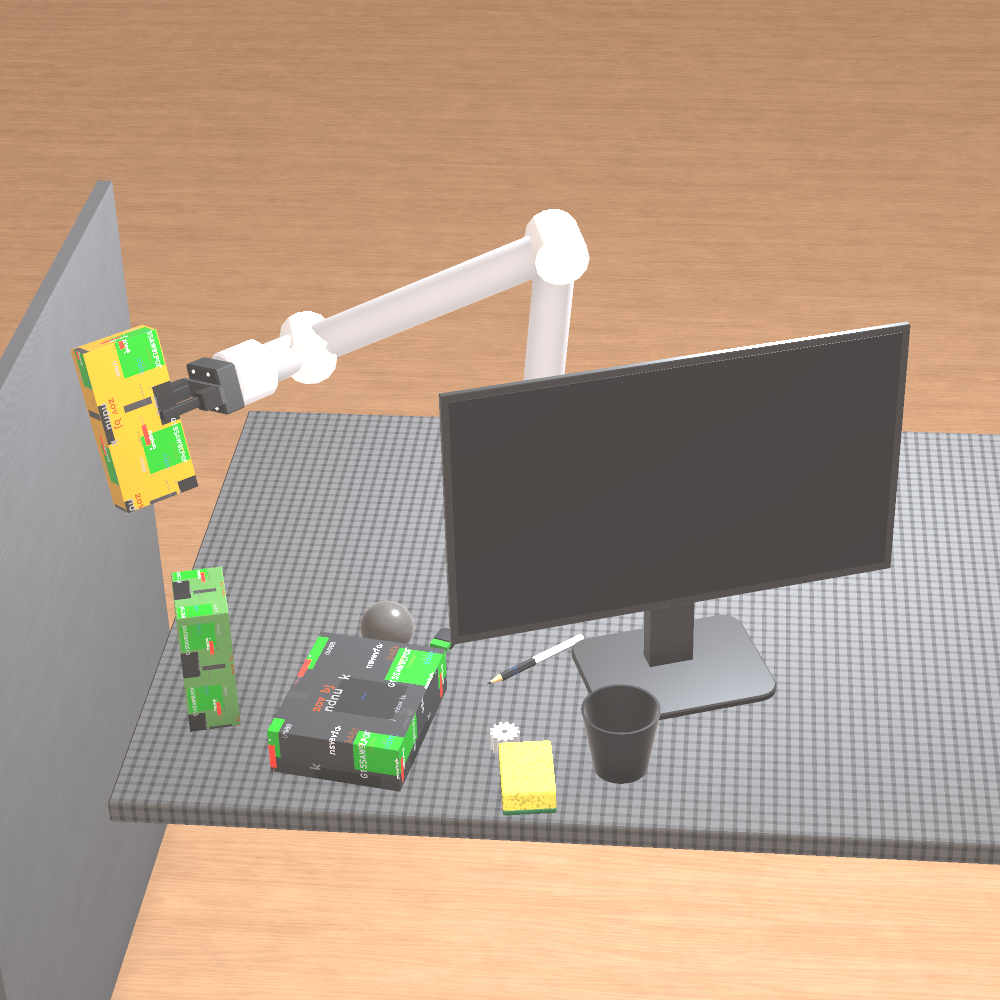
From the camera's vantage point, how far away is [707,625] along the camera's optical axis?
2923 mm

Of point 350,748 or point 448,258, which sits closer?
point 350,748

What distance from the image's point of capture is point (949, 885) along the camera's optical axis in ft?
11.554

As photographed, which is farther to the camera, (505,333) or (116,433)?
(505,333)

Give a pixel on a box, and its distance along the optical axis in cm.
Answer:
[205,648], 272.6 cm

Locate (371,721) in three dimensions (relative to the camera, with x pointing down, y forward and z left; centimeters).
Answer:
(25.4, 270.1, 14.8)

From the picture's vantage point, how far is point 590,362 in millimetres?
4832

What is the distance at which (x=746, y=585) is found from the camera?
9.223 ft

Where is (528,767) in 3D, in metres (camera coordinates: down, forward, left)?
(0.304, 2.672, -0.032)

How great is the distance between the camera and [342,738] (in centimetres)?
267.7

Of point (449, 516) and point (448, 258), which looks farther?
point (448, 258)

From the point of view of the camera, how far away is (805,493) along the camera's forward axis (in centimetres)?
275.9

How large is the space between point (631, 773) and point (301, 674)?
0.410 m

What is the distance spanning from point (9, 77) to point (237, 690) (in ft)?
11.998

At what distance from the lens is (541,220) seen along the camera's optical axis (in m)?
2.753

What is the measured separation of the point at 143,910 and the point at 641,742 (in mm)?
1161

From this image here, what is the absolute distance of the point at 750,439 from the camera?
269.6 centimetres

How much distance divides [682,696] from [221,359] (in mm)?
686
